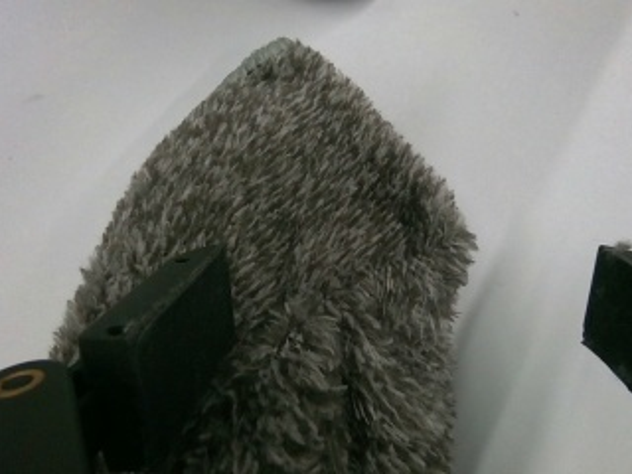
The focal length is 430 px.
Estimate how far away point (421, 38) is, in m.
0.171
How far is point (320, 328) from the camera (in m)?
0.088
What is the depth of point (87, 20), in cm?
16.2
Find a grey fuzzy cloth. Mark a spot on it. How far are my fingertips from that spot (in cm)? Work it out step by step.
Where the fingertips would meet: pixel (407, 265), depth ~ 11.4 cm
Grey fuzzy cloth: pixel (285, 176), depth ~ 12.8 cm
Ahead = object depth - fingertip depth = 12.8 - 11.4 = 1.4 cm
Right of the fingertips ~ -3.5 cm
Down from the fingertips ~ -2.6 cm
Total distance = sqrt(ahead**2 + right**2 + down**2) = sqrt(1.4**2 + (-3.5)**2 + (-2.6)**2) = 4.6 cm
